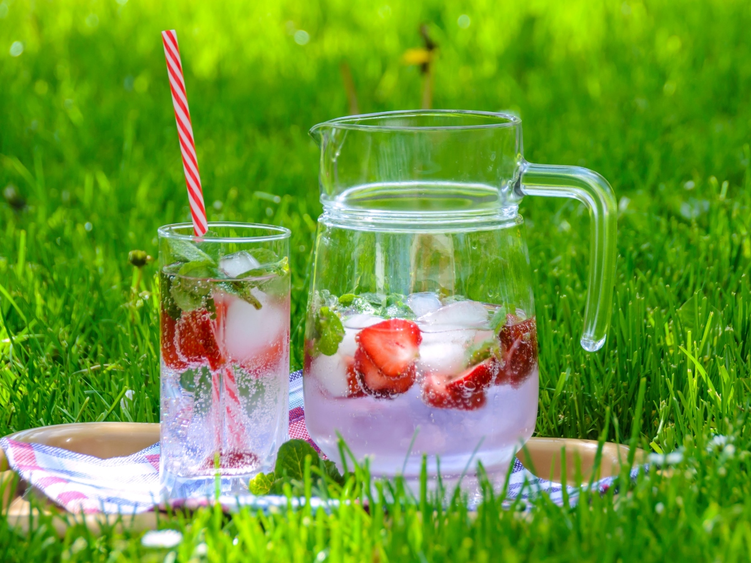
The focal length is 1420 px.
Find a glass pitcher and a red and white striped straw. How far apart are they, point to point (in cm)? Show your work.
Glass pitcher: at (432, 290), depth ≈ 75.1 cm
Red and white striped straw: at (185, 131), depth ≈ 78.0 cm
Offset across the image ≈ 16.0 cm
Depth offset = 78.0 - 75.1 = 2.9 cm
Straight-line distance = √(offset across the image² + depth offset²) = √(16.0² + 2.9²) = 16.3 cm
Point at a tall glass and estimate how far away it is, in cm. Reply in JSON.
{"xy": [221, 356], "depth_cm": 75.1}
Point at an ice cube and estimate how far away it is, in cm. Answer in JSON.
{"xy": [253, 326], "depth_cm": 75.5}
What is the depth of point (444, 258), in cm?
75.0
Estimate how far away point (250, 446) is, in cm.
76.7
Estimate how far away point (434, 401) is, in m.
0.734
